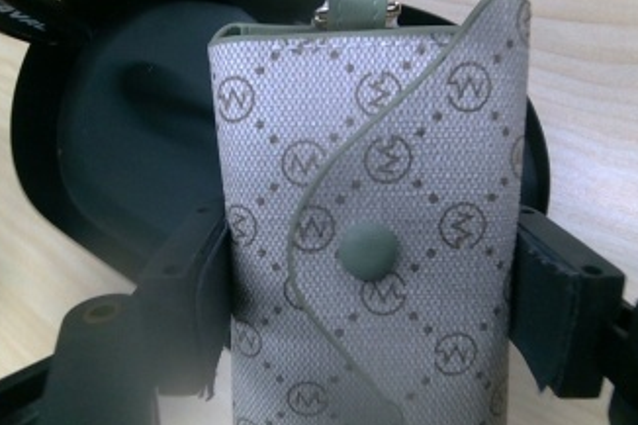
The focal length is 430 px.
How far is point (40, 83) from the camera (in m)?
0.260
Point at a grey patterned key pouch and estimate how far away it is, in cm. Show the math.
Location: (372, 232)
Endpoints: (227, 210), (517, 210)
Size in the image = 517 - 227 = 290 px
True size: about 5.4 cm
Distance = focal length * true size / size in the image = 430 * 5.4 / 290 = 8.0 cm
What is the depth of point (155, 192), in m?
0.235
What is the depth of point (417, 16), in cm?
16.1
